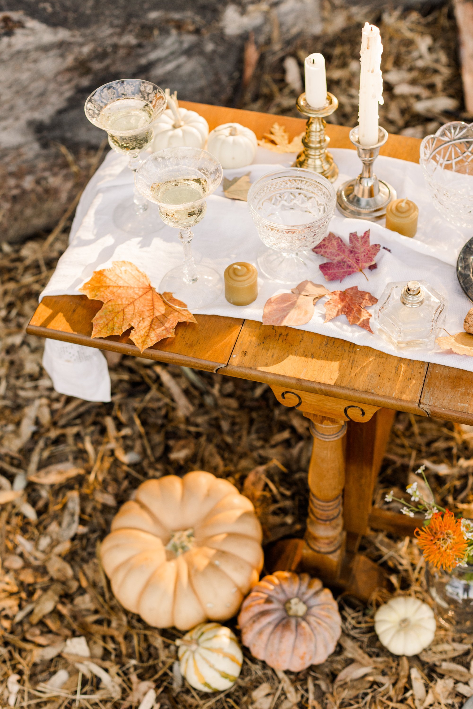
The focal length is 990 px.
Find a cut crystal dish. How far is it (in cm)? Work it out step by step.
Position in the image: (291, 221)
Opposite edges: (284, 282), (295, 169)
Size in pixels = sqrt((295 - 284)^2 + (282 - 169)^2) = 114 px
Physical size ≈ 10.6 cm
Distance = focal length * physical size / size in pixels = 990 * 10.6 / 114 = 92.1 cm
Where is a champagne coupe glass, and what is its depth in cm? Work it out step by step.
Position in the image: (183, 213)
Opposite edges: (174, 147), (196, 309)
Size in pixels = sqrt((196 - 174)^2 + (309 - 147)^2) = 163 px
Physical size ≈ 15.1 cm
Distance = focal length * physical size / size in pixels = 990 * 15.1 / 163 = 91.7 cm
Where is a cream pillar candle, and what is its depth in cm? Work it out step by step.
Position in the image: (369, 86)
Opposite edges: (366, 147), (372, 25)
Size in pixels = sqrt((372 - 366)^2 + (147 - 25)^2) = 122 px
Physical size ≈ 10.8 cm
Distance = focal length * physical size / size in pixels = 990 * 10.8 / 122 = 87.6 cm
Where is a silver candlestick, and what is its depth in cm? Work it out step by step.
Position in the image: (366, 184)
Opposite edges: (363, 218), (379, 127)
Size in pixels = sqrt((379 - 363)^2 + (218 - 127)^2) = 92 px
Physical size ≈ 8.8 cm
Distance = focal length * physical size / size in pixels = 990 * 8.8 / 92 = 94.7 cm
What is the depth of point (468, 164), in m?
0.96
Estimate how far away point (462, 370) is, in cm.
84.2
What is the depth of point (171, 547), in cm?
106.8
